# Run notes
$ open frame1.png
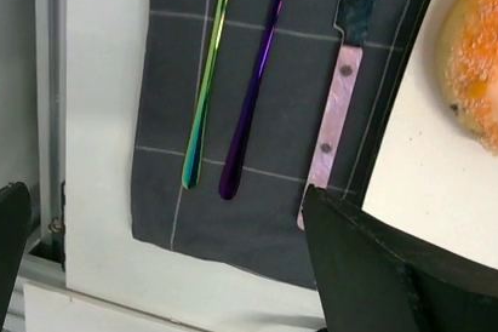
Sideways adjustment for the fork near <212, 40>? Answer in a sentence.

Laterally, the fork near <212, 40> lies away from the gripper tips by 22 mm to the right.

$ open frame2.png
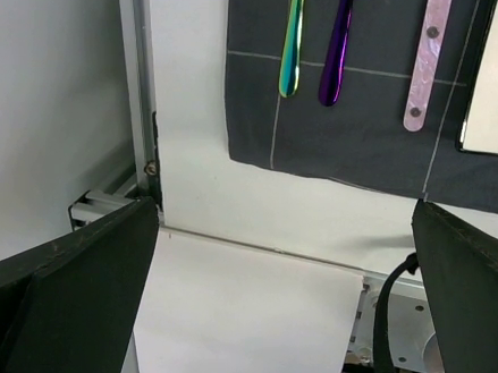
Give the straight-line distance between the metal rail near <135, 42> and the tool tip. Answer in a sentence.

The distance separating the metal rail near <135, 42> from the fingertips is 230 mm.

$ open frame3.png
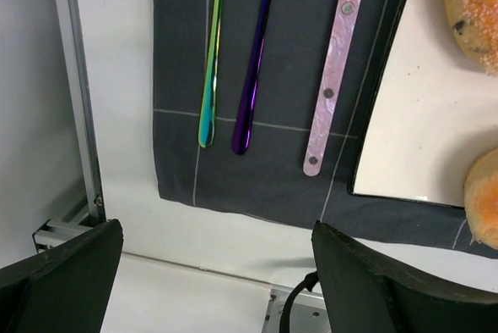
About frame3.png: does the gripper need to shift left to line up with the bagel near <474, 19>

no

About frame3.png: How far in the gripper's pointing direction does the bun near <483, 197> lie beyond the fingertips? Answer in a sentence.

In the gripper's forward direction, the gap from the tips to the bun near <483, 197> measures 31 mm.

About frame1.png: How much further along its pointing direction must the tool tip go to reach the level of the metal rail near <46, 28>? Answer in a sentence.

Along the tool axis, the metal rail near <46, 28> sits beyond the tool tip by 195 mm.

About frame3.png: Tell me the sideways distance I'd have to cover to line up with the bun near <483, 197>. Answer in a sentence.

Taken left-right from the claw, the bun near <483, 197> is located 148 mm to the right.

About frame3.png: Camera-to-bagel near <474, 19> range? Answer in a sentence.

From the lens, the bagel near <474, 19> is about 146 mm away.

